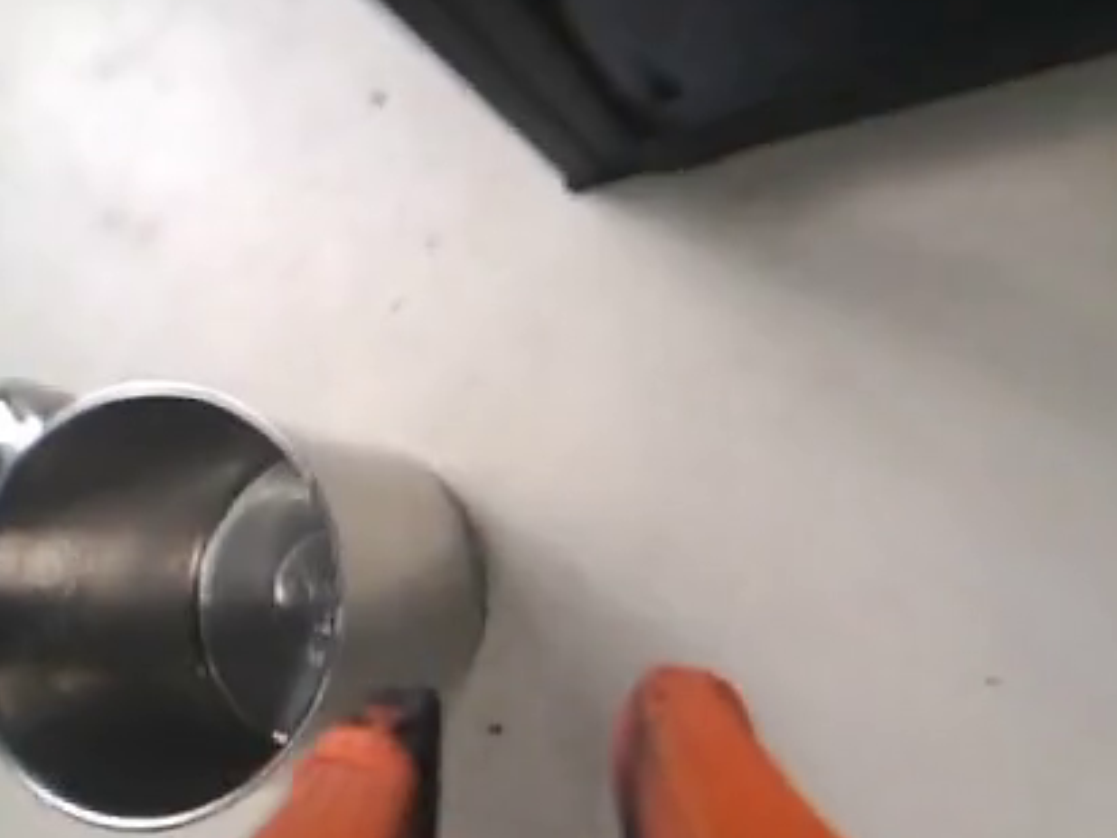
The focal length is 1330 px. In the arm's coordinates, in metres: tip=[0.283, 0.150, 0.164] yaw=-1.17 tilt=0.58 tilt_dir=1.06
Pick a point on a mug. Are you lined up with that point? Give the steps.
Mug: pixel (188, 595)
Going straight down, the gripper lands at: (837, 648)
Error right in the picture ≈ -0.151 m
Error up in the picture ≈ 0.008 m
Picture right, in the arm's axes = (cos(yaw), sin(yaw)) = (cos(-1.17), sin(-1.17)) = (0.390, -0.921)
Picture up, in the arm's axes = (-sin(yaw), cos(yaw)) = (0.921, 0.390)
Move = error right · picture right + error up · picture up = -0.151 · (0.390, -0.921) + 0.008 · (0.921, 0.390) = (-0.052, 0.142) m
New position = tip + move = (0.283, 0.150) + (-0.052, 0.142) = (0.231, 0.292) m
Length of the move = √((-0.052)² + 0.142²) = 0.151 m
Lined up (within 0.02 m)? 0.151 ≥ 0.02, so no
